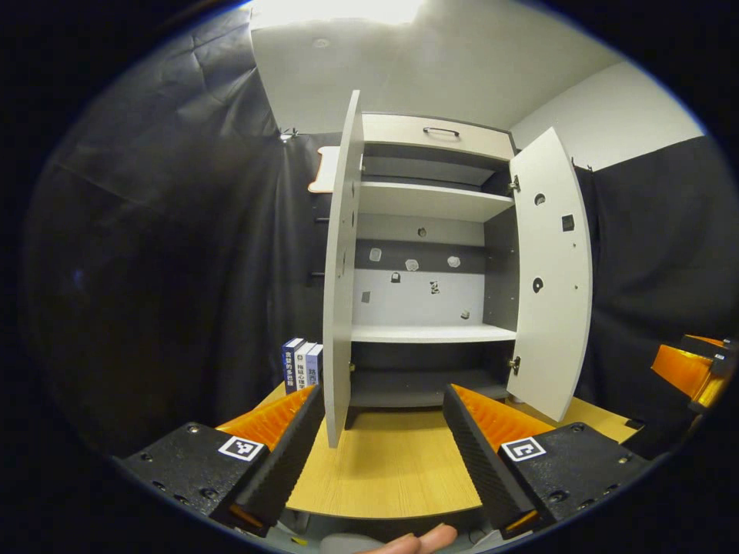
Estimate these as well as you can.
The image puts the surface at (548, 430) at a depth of 7 centimetres.
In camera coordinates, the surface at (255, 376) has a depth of 85 centimetres.
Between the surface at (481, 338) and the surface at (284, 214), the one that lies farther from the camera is the surface at (284, 214).
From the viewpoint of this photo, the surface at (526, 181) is 52 centimetres away.
